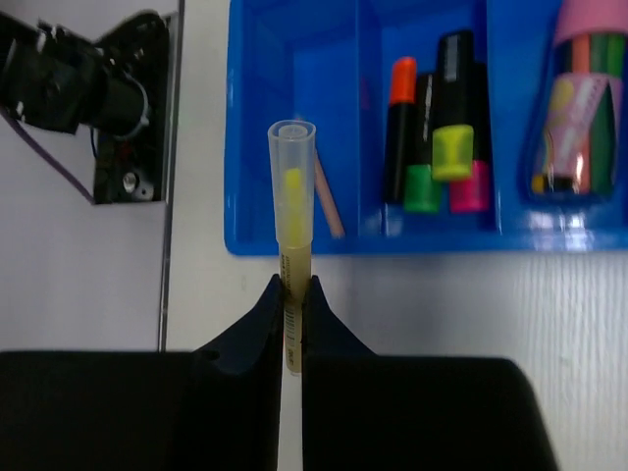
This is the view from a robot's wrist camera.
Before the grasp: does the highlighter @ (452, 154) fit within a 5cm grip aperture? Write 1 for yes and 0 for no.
1

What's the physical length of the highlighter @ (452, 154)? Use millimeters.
105mm.

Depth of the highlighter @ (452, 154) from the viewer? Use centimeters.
25.4cm.

